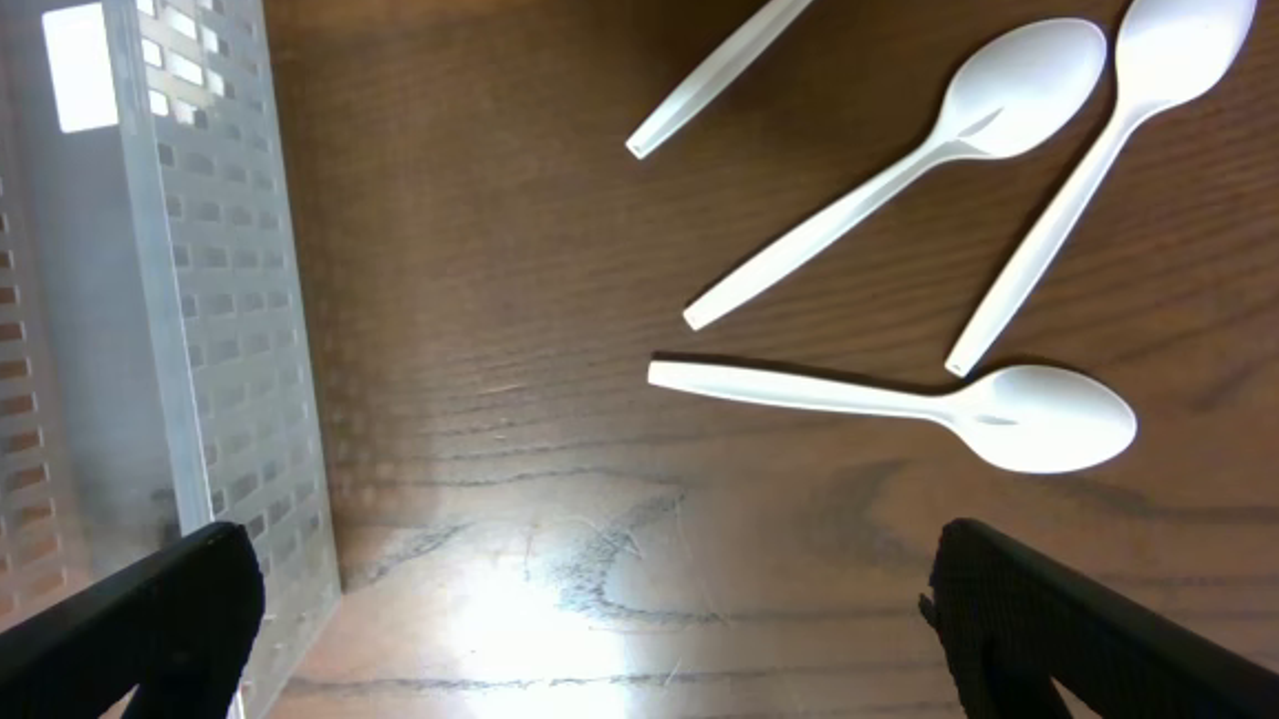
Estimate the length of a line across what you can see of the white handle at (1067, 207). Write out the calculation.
Physical size ≈ 10.2 cm
Edges: (953, 373), (1129, 118)
Size in the image = √((1129 - 953)² + (373 - 118)²) = 310 px
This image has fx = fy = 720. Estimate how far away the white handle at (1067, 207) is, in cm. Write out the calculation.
Depth = focal length · physical size / size in the image = 720 · 10.2 / 310 = 23.7 cm
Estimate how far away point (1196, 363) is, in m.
0.24
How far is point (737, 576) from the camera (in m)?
0.26
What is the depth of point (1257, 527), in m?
0.24
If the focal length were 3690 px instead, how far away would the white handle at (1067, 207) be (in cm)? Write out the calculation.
Depth = focal length · physical size / size in the image = 3690 · 10.2 / 310 = 121.4 cm
